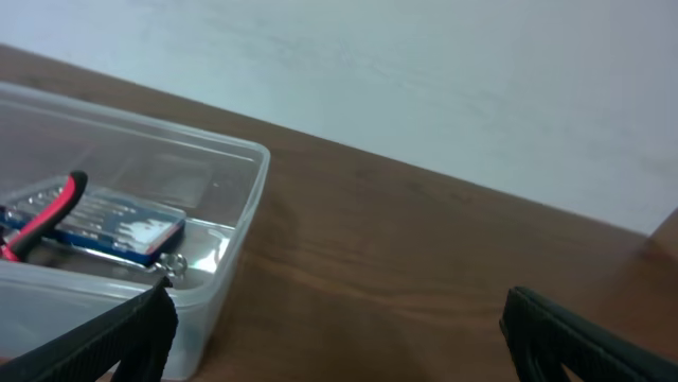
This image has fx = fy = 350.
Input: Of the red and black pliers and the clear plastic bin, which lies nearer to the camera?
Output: the red and black pliers
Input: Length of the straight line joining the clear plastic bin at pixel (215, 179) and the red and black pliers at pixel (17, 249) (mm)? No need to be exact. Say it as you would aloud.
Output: one hundred fifty-two millimetres
